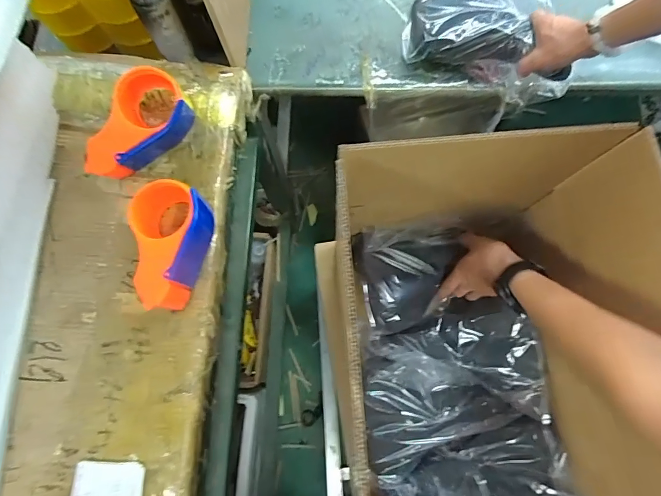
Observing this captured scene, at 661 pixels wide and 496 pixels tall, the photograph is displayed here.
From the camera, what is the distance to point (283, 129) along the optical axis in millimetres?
1364

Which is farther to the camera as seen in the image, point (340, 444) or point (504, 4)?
point (340, 444)

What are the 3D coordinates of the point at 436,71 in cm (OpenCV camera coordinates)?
(18.0, -29.8, 65.8)

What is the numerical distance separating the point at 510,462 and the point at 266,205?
88.2 cm

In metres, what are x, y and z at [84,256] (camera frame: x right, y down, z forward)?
(-0.327, 0.012, 0.517)

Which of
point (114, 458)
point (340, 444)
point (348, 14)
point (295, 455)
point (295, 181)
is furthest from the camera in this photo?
point (295, 181)

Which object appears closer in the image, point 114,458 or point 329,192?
point 114,458

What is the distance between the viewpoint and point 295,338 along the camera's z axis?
4.167 ft

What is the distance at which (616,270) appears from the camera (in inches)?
17.14

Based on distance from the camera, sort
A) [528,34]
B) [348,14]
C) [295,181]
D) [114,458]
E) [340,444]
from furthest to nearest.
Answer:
[295,181] > [340,444] > [348,14] > [528,34] > [114,458]

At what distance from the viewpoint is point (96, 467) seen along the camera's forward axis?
455 millimetres

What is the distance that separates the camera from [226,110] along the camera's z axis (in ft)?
1.81

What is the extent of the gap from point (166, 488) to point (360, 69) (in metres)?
0.66

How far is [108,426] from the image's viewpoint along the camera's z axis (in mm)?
469

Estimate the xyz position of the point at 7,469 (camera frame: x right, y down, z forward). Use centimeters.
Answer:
(-37.8, 26.0, 45.5)

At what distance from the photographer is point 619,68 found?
2.143 ft

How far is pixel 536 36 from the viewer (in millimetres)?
578

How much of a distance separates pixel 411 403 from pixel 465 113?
1.653 feet

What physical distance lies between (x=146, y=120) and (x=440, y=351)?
551 mm

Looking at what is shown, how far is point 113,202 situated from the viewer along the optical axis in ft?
1.76

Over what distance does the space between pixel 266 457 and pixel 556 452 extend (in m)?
0.88

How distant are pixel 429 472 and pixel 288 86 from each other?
64.7 cm

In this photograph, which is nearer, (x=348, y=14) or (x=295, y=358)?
(x=348, y=14)
